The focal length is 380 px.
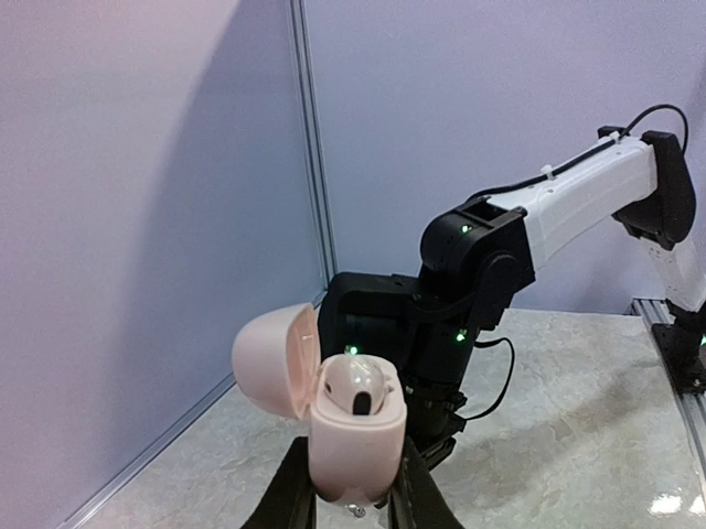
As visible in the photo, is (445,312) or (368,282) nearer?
(445,312)

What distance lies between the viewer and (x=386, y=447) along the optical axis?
0.216 feet

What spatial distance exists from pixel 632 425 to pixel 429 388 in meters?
0.357

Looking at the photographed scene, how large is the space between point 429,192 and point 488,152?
0.507ft

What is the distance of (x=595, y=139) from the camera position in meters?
0.600

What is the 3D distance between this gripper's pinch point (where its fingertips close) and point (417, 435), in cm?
22.3

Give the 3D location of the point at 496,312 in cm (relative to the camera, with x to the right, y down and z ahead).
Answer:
(10.6, 3.8, 25.4)

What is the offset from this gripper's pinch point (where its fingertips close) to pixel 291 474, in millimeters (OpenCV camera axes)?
(-13, -6, -20)

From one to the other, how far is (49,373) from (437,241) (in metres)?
0.457

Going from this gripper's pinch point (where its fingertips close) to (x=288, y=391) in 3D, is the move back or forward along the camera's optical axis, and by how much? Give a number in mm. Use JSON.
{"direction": "back", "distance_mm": 24}

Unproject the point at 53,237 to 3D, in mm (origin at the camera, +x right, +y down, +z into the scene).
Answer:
(-347, -25, 347)

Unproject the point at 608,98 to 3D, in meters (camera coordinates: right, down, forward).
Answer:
(0.499, -0.309, 0.559)

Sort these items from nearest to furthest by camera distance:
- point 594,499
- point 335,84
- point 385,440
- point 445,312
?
1. point 385,440
2. point 445,312
3. point 594,499
4. point 335,84

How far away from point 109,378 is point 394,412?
19.63 inches

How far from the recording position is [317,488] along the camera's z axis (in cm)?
6.9

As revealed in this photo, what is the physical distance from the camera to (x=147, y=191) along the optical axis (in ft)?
1.549

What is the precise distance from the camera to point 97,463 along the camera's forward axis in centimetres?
38.3

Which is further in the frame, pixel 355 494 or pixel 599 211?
pixel 599 211

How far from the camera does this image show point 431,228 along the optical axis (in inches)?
11.57

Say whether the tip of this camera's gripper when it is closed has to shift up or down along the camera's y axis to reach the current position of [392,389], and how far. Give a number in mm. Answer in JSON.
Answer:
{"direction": "up", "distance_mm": 24}

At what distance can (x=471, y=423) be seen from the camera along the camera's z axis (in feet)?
1.495

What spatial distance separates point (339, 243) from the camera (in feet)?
3.071

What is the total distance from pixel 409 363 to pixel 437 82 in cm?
62.0

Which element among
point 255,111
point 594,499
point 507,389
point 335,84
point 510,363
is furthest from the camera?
point 335,84

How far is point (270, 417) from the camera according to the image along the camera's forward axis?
1.694ft

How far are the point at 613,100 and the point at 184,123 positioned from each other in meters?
0.772

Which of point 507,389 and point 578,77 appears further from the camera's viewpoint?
point 578,77
